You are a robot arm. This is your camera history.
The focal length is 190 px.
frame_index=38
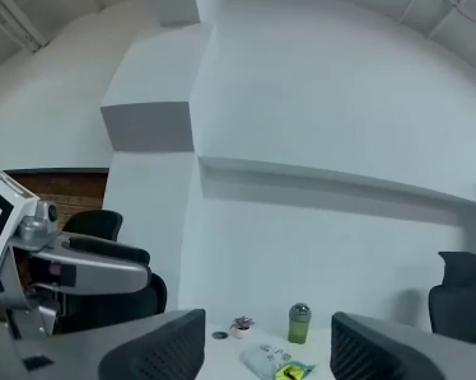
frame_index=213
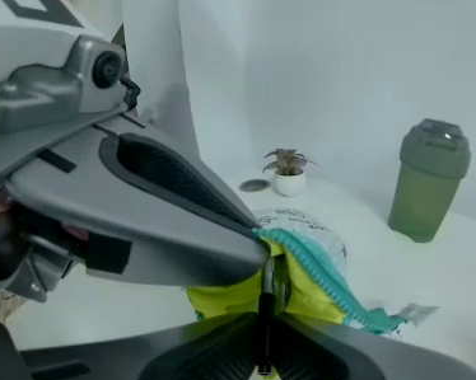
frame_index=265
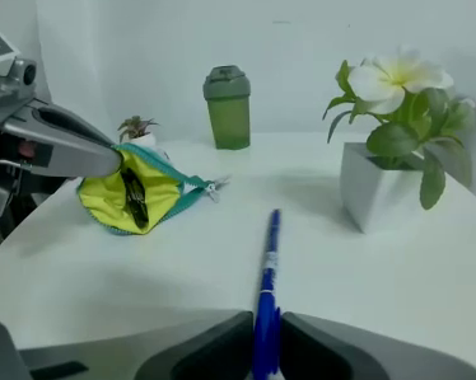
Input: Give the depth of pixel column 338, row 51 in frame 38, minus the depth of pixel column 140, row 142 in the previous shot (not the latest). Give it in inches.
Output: 34
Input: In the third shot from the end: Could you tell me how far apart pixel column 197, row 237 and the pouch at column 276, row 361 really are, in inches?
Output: 24
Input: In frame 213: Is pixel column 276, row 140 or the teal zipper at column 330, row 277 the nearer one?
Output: teal zipper at column 330, row 277
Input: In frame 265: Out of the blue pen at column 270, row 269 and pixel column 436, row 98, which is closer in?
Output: pixel column 436, row 98
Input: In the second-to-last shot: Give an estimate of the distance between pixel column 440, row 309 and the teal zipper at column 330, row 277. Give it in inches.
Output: 6
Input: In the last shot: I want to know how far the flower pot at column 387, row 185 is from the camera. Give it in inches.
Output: 4
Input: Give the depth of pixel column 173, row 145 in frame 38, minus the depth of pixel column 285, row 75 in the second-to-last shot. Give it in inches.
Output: 13
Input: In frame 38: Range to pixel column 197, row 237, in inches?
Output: 34
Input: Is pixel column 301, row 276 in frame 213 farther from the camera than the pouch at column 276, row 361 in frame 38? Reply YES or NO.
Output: NO.
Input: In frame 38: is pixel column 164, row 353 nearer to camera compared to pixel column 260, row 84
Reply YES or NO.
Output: YES.
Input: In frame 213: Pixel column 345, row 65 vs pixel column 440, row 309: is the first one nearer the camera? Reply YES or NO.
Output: NO.
